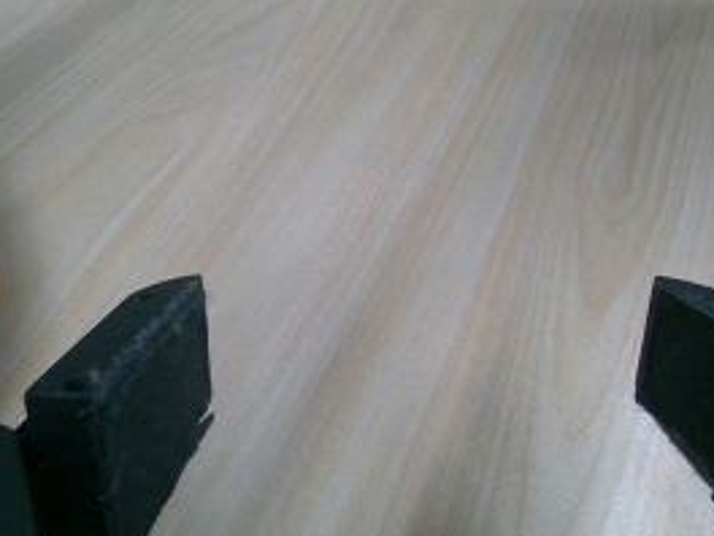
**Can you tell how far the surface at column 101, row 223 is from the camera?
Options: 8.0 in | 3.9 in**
8.0 in

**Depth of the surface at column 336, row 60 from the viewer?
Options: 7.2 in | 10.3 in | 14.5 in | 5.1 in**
10.3 in

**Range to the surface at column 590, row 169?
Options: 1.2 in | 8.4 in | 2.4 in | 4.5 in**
8.4 in

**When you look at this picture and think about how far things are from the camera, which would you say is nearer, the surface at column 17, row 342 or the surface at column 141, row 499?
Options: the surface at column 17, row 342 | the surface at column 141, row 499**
the surface at column 141, row 499

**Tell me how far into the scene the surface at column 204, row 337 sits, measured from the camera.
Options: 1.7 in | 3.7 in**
3.7 in

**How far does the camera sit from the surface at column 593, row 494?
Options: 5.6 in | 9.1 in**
5.6 in

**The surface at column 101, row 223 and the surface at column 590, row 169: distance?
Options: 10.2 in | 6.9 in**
6.9 in

